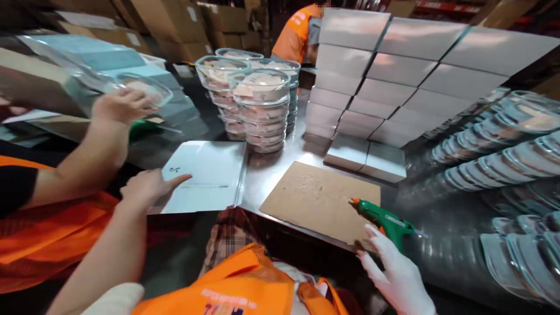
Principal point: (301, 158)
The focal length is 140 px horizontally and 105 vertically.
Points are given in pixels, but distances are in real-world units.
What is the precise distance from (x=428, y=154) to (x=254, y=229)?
0.917m

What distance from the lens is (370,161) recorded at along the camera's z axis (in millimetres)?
486

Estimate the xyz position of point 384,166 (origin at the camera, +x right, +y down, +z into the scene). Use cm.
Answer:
(28.4, 3.6, 47.3)

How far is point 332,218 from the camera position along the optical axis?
391 mm

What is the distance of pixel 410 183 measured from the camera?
79.3cm

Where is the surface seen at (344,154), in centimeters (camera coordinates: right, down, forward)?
(15.9, -2.3, 50.2)

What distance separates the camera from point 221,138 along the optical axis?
622 mm

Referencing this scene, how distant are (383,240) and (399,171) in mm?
306

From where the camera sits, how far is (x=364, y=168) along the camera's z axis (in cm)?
48.4

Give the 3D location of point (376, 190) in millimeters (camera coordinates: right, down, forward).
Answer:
(261, 146, 475)

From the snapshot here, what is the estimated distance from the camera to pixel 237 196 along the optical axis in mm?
395

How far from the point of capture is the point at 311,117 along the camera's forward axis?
1.899ft

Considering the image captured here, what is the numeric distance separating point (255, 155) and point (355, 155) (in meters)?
0.401

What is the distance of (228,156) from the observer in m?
0.459

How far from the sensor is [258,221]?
0.556 meters
